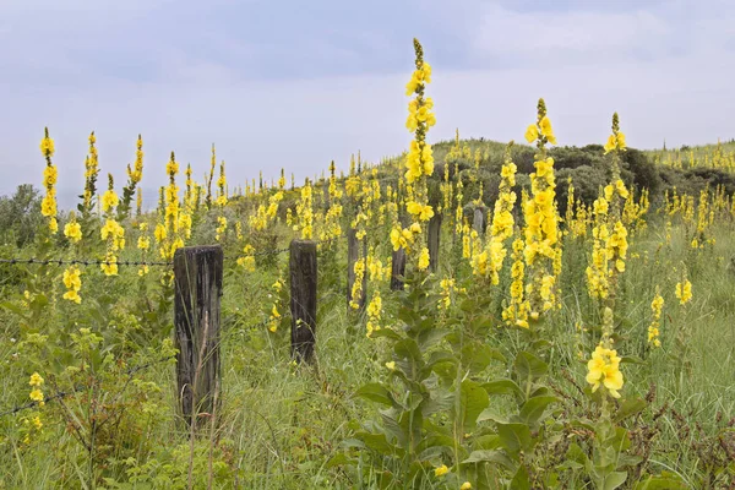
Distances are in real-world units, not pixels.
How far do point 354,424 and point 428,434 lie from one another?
36 centimetres

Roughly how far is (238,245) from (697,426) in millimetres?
7369

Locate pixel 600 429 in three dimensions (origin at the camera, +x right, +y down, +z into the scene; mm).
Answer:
(801, 633, 2043)

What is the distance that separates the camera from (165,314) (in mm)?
5711

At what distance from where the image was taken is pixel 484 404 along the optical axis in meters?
2.56

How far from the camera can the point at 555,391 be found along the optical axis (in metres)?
3.21

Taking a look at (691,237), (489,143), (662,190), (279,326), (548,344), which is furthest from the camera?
(489,143)

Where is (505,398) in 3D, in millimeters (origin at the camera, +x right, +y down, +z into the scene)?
(979, 1092, 4230)

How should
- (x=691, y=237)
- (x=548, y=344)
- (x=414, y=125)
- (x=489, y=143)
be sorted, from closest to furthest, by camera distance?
(x=548, y=344) < (x=414, y=125) < (x=691, y=237) < (x=489, y=143)

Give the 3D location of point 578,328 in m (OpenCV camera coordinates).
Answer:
(1.76, 0.70, 4.96)

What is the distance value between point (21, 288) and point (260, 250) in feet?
12.1

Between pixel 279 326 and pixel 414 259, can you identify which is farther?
pixel 279 326

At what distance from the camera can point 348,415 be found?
367 centimetres

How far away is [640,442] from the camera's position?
279 centimetres

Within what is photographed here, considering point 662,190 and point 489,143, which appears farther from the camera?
point 489,143

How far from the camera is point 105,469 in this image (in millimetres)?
3100

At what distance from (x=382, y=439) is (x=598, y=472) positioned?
964 millimetres

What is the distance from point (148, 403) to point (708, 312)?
613 centimetres

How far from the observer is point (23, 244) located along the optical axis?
1021 centimetres

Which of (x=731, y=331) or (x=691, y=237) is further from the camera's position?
(x=691, y=237)

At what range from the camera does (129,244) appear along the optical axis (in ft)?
46.9

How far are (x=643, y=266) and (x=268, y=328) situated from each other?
19.2 ft

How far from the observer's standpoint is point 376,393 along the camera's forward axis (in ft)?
9.04
